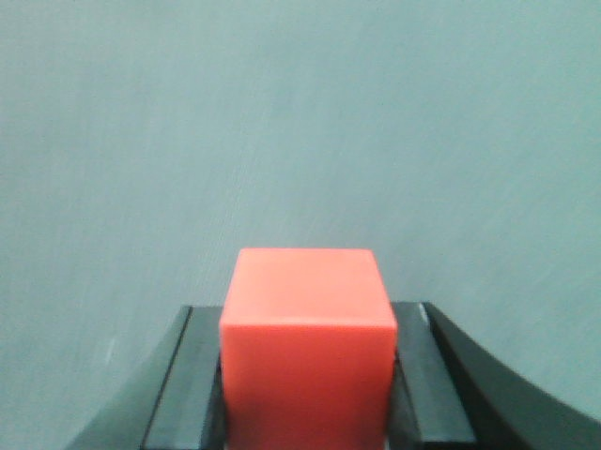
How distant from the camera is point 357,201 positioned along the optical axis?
0.332 metres

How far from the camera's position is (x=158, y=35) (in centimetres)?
47.0

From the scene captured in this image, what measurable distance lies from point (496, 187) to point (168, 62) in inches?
12.32

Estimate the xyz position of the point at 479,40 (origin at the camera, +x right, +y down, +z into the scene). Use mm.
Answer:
(171, -161, 448)

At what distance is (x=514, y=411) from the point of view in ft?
0.248

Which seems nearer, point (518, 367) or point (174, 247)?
point (518, 367)

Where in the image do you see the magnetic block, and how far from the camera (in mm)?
(309, 348), 89 mm

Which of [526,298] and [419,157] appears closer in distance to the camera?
[526,298]

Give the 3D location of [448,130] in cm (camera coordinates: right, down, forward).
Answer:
(11.8, -6.3, 37.2)

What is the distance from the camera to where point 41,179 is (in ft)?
1.158

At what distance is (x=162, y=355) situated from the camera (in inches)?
3.69

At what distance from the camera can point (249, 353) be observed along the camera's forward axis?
0.293 ft

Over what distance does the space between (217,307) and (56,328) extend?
0.708 feet

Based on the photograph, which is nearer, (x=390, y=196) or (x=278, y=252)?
(x=278, y=252)

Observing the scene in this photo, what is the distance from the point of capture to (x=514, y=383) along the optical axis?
0.270 feet

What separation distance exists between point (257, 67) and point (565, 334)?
32.7 cm

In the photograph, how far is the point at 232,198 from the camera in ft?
1.111

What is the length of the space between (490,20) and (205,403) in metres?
0.492
